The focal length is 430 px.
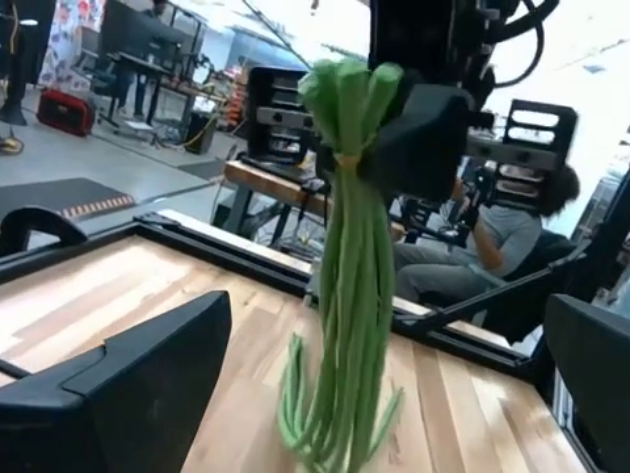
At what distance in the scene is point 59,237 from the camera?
1.948ft

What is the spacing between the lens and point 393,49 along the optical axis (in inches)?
9.31

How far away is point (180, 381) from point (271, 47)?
18.087 ft

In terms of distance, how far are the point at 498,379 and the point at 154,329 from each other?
2.262 ft

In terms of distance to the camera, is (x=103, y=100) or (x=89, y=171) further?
(x=103, y=100)

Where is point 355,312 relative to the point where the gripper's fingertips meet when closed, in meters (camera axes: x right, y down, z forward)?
(-0.008, 0.005, 0.032)

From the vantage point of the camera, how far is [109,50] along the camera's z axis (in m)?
4.928

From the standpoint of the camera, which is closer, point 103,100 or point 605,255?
point 605,255

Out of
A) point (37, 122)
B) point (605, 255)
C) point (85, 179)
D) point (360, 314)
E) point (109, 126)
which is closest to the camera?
point (360, 314)

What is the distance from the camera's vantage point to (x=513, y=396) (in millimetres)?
619

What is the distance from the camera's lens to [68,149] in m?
4.224

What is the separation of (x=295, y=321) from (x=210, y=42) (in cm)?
516.9

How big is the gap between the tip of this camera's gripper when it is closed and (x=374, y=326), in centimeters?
3.6

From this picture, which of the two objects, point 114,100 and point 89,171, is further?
point 114,100

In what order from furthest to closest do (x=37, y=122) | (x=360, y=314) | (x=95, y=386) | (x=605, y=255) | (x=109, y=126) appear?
(x=109, y=126) > (x=37, y=122) > (x=605, y=255) > (x=360, y=314) > (x=95, y=386)

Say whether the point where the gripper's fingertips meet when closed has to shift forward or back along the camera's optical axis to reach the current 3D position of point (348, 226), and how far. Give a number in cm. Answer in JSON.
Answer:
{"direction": "forward", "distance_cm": 2.4}

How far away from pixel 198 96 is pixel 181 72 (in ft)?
1.015

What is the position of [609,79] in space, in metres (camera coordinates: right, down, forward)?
(3.036, -1.621, 4.068)

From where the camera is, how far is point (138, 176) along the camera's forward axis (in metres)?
4.092

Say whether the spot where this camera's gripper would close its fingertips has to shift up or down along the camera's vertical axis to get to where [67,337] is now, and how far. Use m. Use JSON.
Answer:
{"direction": "down", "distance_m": 0.080}

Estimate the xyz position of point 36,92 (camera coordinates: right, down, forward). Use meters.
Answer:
(-2.867, -1.487, 4.692)

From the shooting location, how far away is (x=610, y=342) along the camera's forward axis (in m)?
0.077

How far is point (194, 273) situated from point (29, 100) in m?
5.072

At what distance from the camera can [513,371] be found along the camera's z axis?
26.68 inches

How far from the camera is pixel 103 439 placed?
64mm

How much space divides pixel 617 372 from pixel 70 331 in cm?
49.1

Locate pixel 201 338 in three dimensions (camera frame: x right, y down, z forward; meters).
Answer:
(-0.023, 0.021, 0.091)
